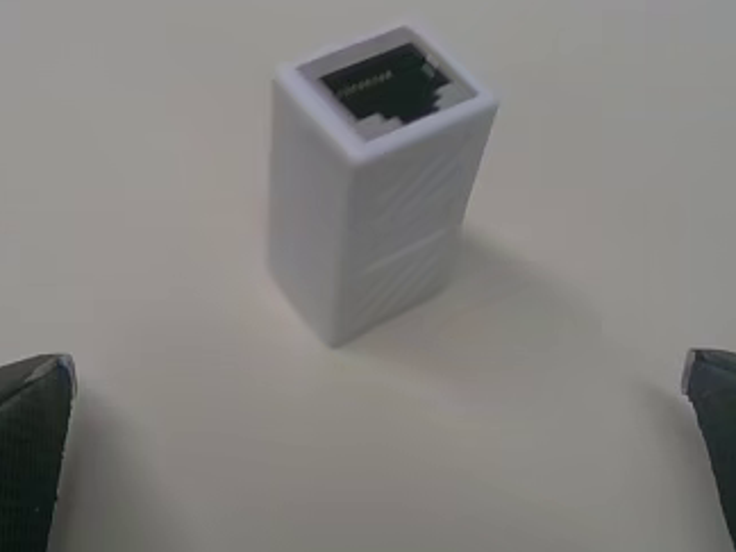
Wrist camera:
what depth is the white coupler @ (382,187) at 0.093 m
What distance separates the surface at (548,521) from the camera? 0.104 m
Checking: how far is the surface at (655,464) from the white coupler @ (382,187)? 0.048 m
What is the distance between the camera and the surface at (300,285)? 0.111 m
